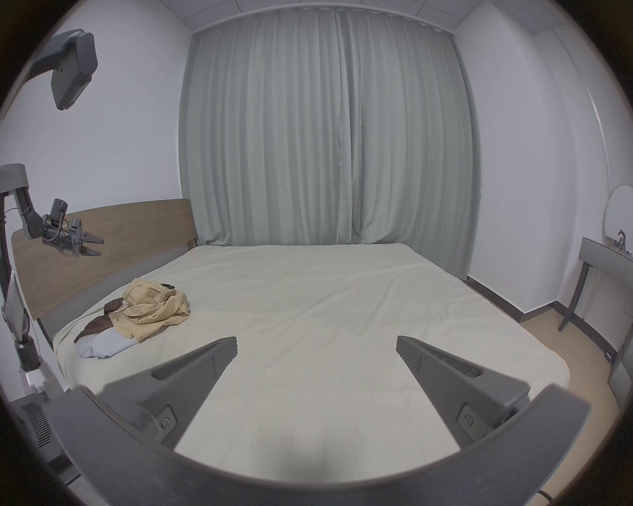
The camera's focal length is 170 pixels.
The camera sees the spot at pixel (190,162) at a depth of 122 cm.
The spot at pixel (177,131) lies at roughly 112 cm from the camera.
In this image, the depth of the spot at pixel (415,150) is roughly 117 cm.
